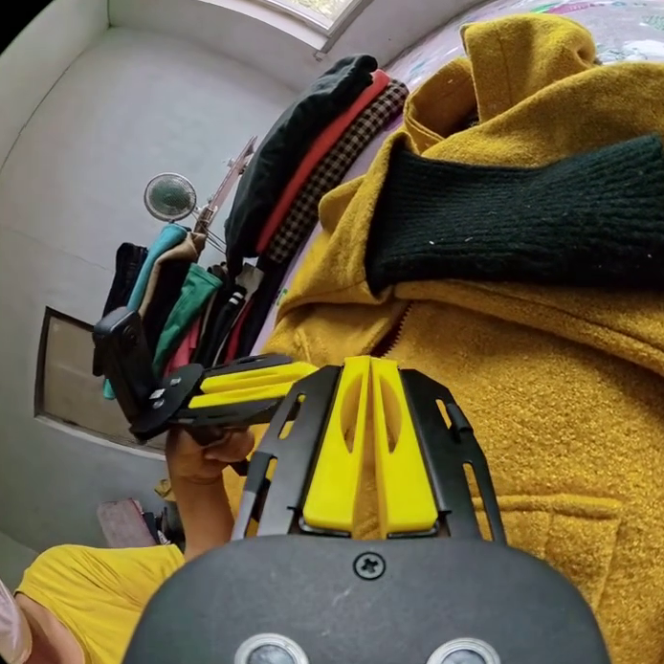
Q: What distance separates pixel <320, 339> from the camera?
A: roughly 304 mm
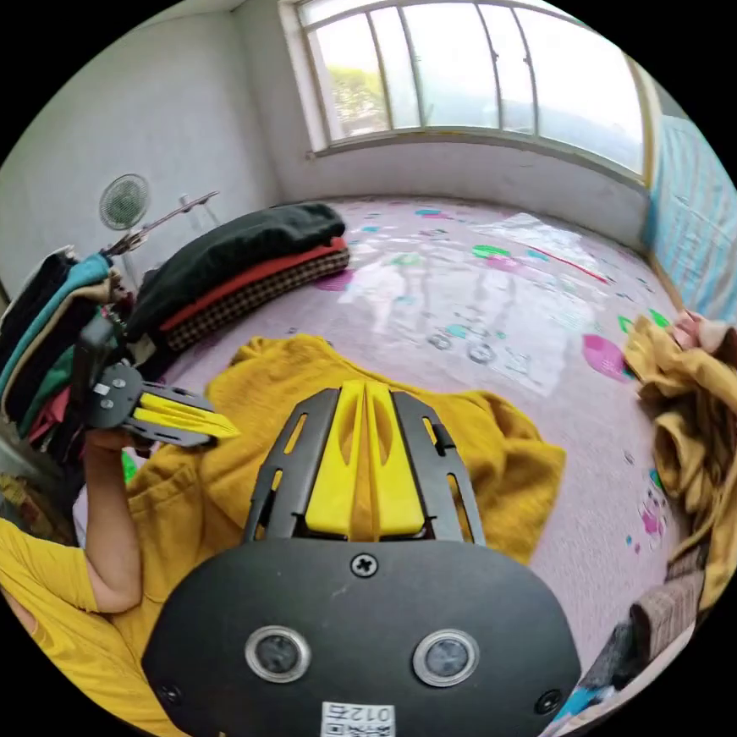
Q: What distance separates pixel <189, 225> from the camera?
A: roughly 1192 mm
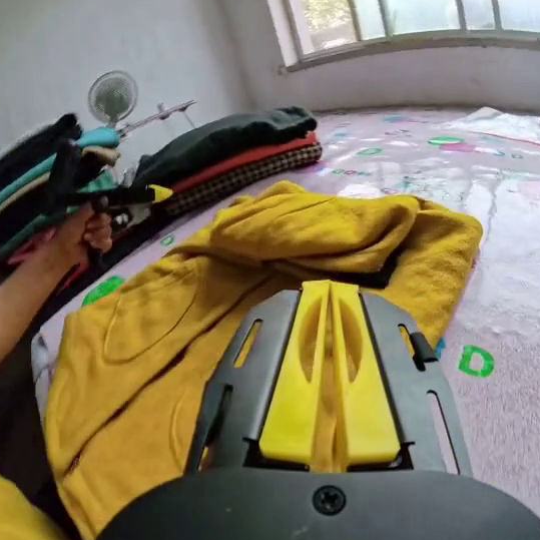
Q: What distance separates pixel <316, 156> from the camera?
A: roughly 892 mm
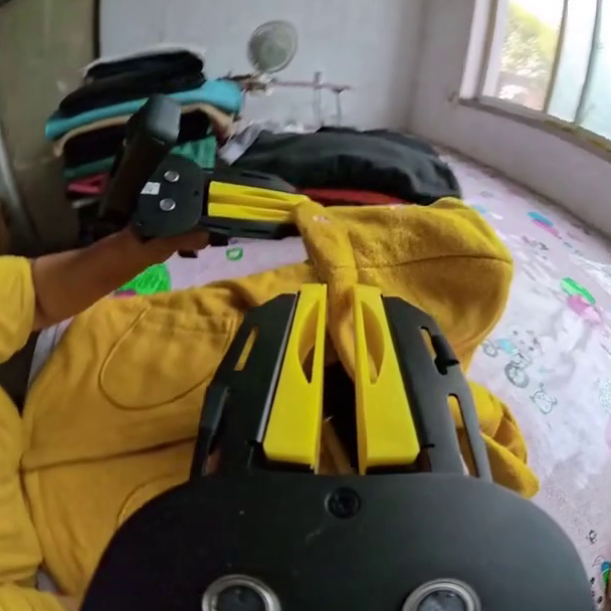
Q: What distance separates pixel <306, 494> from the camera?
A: roughly 48 mm
